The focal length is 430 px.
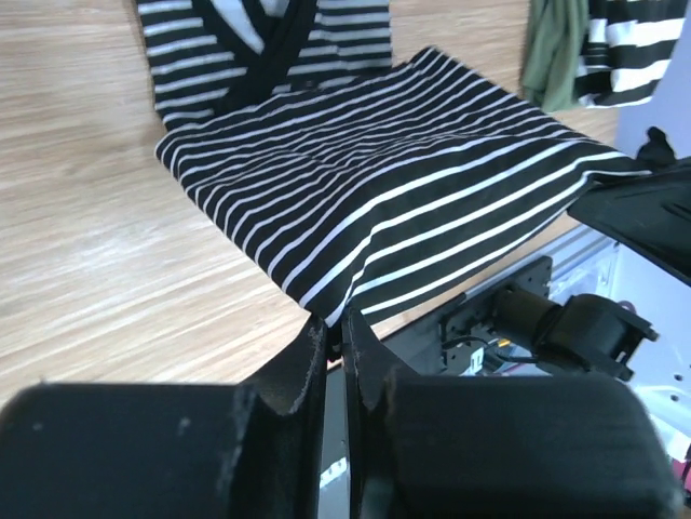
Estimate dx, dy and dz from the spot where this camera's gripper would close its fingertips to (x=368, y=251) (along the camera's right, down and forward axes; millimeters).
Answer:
(11, -22, -2)

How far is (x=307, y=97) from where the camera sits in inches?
9.90

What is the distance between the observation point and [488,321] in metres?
0.498

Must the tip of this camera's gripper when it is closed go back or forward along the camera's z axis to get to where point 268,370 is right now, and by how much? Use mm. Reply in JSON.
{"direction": "back", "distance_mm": 61}

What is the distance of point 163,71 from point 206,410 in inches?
9.70

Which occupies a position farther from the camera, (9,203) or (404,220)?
(9,203)

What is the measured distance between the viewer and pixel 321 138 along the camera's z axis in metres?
0.219

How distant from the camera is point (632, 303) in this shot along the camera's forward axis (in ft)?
2.290

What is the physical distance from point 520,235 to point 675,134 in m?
0.569

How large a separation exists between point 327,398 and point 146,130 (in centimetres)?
26.4

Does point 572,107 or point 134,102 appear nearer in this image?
point 134,102

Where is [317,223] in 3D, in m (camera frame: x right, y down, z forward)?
(-0.010, -0.013, 0.147)

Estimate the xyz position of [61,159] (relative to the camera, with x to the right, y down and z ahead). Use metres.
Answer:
(-0.149, -0.053, 0.219)

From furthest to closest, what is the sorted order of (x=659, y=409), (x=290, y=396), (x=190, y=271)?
(x=659, y=409), (x=190, y=271), (x=290, y=396)

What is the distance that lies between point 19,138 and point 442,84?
221 mm

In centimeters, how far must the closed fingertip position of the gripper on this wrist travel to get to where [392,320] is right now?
27.4

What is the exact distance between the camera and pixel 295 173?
0.182m

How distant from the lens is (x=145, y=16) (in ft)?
0.712

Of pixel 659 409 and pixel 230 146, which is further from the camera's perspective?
pixel 659 409

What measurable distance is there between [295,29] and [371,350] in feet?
0.753

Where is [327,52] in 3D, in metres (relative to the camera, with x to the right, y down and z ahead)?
(-0.012, -0.136, 0.275)

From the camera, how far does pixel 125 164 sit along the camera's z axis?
238mm

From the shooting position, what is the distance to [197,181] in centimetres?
19.6

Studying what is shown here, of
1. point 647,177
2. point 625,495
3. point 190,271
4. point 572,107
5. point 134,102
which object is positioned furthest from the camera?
point 572,107

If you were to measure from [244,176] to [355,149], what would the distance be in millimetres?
51

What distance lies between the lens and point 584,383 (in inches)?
1.38

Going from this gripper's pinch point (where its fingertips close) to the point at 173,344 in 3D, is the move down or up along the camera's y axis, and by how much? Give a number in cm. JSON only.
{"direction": "down", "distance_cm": 3.8}
